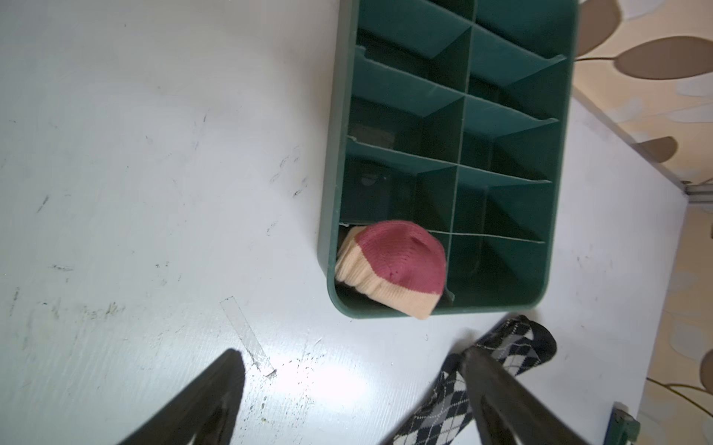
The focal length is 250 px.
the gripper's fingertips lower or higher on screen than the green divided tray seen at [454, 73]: lower
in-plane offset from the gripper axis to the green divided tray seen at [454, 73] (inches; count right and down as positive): (4, -4)
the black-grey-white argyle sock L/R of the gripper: right
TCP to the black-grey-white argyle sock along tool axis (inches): 7
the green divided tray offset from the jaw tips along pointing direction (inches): 8
